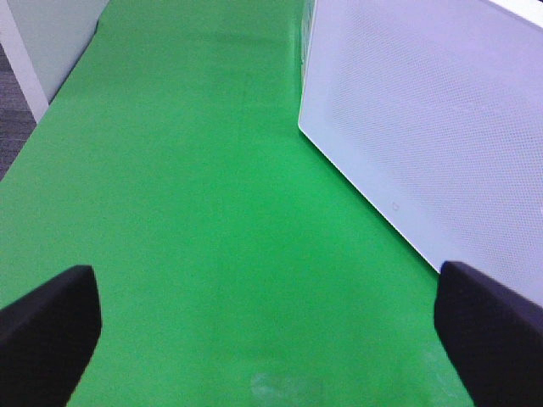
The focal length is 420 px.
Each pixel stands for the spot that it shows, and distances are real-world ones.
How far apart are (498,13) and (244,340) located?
31.5 centimetres

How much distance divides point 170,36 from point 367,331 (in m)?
0.56

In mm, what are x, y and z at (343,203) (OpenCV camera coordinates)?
(84, 22, 479)

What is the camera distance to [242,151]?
0.53m

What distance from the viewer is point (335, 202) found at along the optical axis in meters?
0.48

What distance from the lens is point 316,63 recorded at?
45.6 centimetres

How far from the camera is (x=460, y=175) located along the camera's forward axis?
13.52 inches

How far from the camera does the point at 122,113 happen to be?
0.57 m

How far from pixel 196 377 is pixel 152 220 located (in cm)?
17.4

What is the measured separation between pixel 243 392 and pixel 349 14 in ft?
1.11

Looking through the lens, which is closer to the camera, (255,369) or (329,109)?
(255,369)

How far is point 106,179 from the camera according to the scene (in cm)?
49.1

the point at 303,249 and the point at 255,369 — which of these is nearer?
the point at 255,369

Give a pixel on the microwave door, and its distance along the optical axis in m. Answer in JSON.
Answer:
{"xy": [423, 144], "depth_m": 0.366}

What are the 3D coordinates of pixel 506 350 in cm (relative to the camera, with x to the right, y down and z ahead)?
(5.1, 3.6, 9.1)

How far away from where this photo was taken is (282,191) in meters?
0.49

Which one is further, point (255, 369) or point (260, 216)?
point (260, 216)

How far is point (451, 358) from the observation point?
0.12 meters
